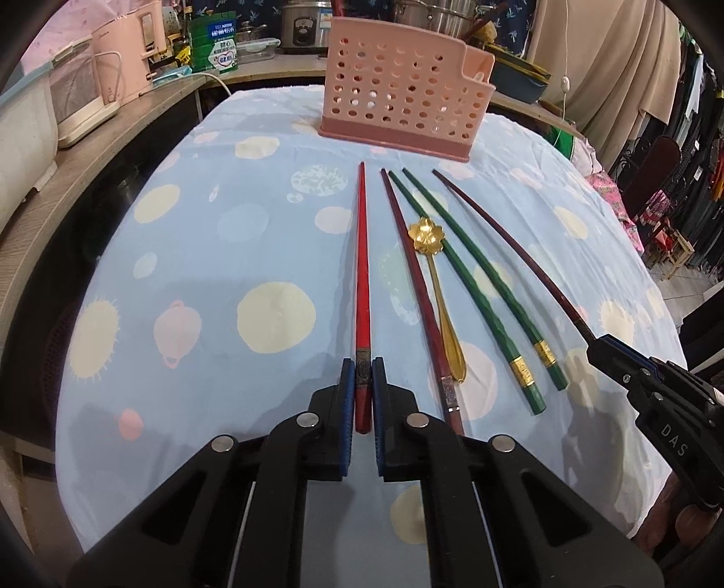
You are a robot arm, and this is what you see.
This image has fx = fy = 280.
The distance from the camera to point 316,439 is 7.1cm.
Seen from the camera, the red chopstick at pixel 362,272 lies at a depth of 17.0cm.
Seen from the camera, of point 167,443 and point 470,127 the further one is point 470,127.
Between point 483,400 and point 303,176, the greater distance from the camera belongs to point 303,176.
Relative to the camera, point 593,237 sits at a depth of 25.1cm.
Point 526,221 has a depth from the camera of 23.7cm.
